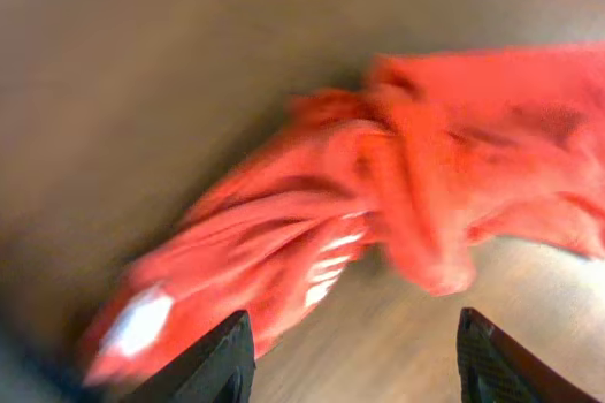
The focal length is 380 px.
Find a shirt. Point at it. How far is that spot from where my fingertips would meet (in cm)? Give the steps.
Where the fingertips would meet: at (354, 328), depth ~ 9.5 cm
Shirt: at (450, 185), depth ~ 27.1 cm
Forward = object depth - fingertip depth = 27.1 - 9.5 = 17.6 cm
Right of the fingertips ~ 6.8 cm
Down from the fingertips ~ -4.1 cm
Distance = sqrt(forward**2 + right**2 + down**2) = sqrt(17.6**2 + 6.8**2 + (-4.1)**2) = 19.3 cm
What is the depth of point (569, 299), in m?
0.349
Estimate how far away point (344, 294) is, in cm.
32.7
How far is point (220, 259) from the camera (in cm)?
27.2
